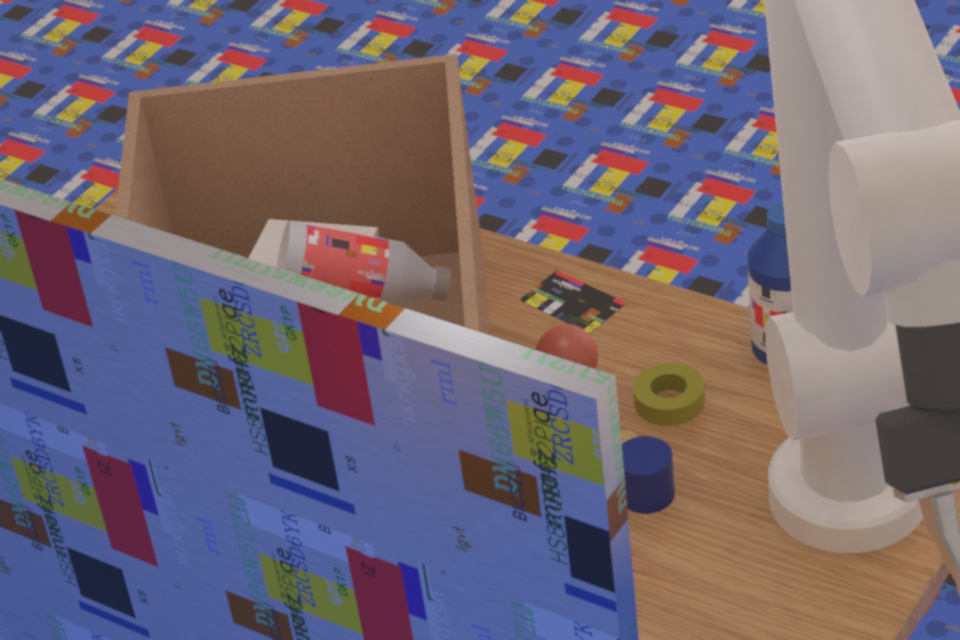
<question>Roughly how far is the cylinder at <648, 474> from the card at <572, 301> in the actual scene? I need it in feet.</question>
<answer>1.0 ft</answer>
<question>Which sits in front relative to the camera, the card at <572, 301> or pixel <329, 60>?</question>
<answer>The card at <572, 301>, I think.</answer>
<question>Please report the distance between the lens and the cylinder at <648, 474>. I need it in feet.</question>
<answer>It's roughly 6.3 ft from the lens.</answer>
